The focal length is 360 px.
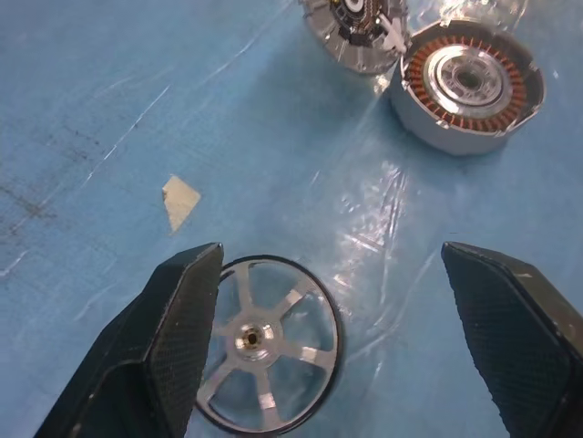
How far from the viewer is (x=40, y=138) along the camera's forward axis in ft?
0.80

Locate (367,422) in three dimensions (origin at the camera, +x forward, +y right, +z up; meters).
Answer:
(0.184, 0.039, -0.104)

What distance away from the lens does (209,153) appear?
0.24 meters

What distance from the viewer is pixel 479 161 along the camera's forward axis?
24.5cm

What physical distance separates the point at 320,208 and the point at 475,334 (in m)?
0.15

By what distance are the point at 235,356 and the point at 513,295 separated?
131mm

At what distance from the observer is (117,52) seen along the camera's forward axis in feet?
0.90

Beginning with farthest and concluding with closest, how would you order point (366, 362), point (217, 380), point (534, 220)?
point (534, 220) > point (366, 362) > point (217, 380)

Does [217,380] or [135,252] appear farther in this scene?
[135,252]

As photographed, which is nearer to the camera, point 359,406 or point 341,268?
point 359,406

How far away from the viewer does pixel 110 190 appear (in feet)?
0.75

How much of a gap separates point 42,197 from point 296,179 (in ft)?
0.54

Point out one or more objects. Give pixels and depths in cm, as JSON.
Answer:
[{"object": "rotor", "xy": [264, 356], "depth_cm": 17.0}]

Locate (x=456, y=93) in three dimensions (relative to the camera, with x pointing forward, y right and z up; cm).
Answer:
(22.4, 10.4, 8.1)

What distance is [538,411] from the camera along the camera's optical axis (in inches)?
2.49

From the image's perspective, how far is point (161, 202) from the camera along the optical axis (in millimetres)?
229

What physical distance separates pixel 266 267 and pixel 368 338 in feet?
0.23

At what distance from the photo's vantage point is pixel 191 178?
0.24 meters
